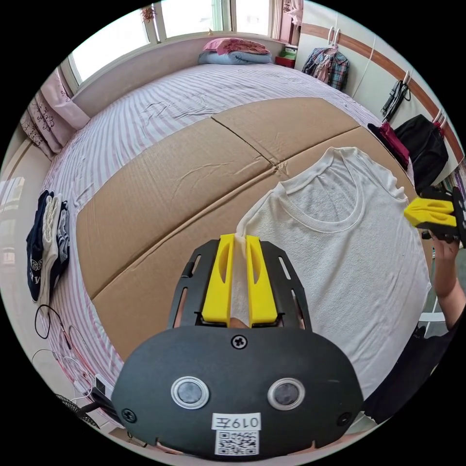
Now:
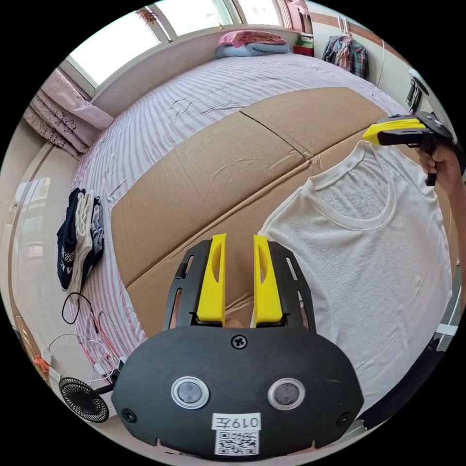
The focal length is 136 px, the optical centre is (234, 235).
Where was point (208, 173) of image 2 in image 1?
[174, 178]
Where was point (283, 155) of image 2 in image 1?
[250, 161]
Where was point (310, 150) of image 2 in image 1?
[277, 156]
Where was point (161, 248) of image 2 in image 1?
[125, 256]
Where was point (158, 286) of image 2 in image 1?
[123, 297]
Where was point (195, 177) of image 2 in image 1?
[161, 182]
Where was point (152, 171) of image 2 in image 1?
[119, 175]
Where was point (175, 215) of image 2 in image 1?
[139, 222]
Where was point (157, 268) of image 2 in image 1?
[120, 278]
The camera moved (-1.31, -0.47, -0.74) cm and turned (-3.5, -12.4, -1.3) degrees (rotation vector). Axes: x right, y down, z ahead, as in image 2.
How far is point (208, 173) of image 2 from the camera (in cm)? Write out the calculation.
Same point in image 1: (174, 178)
Lens distortion: too large to triangulate
Depth by eye ≈ 33.1 cm
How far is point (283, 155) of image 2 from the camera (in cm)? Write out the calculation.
Same point in image 1: (250, 161)
Lens distortion: too large to triangulate
Depth by eye ≈ 29.8 cm
